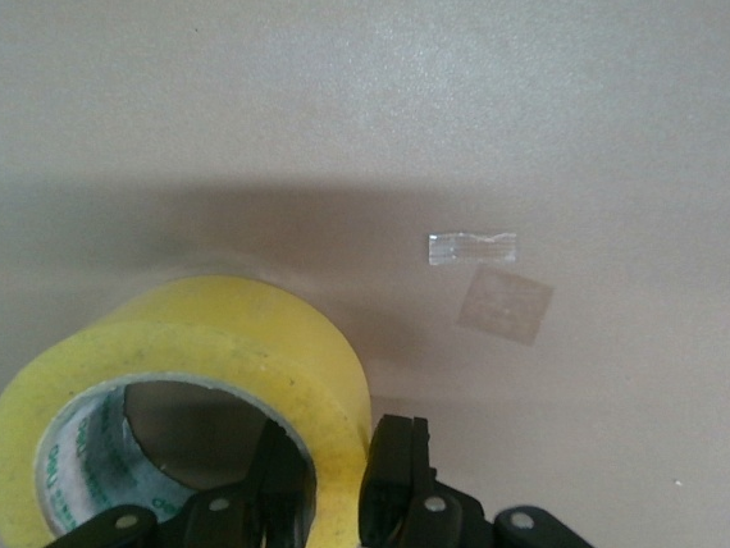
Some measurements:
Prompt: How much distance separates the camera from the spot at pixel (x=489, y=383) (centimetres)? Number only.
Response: 18.3

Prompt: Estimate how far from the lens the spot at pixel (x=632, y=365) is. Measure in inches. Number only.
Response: 7.1

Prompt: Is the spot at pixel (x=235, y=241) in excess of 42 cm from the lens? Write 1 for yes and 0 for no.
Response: 0

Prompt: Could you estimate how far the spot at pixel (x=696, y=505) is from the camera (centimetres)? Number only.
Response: 19.6

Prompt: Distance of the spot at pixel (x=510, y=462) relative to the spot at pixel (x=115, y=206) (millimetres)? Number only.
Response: 173

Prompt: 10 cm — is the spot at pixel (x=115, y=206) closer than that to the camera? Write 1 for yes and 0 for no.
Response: 0

